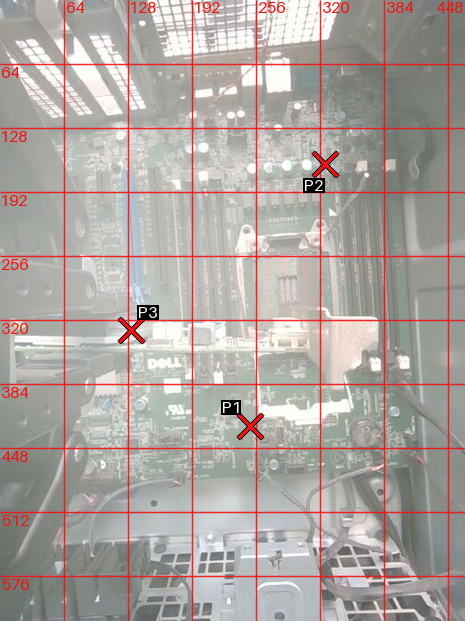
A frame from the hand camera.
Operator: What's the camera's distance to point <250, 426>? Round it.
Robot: 12 inches
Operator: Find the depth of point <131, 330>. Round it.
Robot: 6 inches
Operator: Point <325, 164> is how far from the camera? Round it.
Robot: 11 inches
